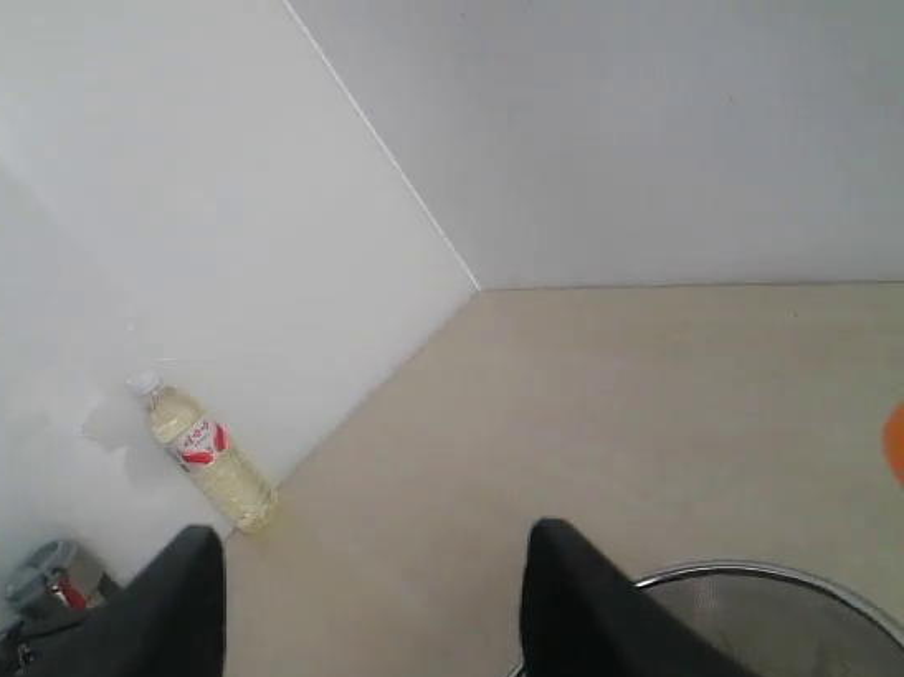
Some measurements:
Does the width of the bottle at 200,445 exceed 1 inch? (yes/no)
yes
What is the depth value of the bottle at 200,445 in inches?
approx. 35.3 inches
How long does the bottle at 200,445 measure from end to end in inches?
approx. 8.9 inches
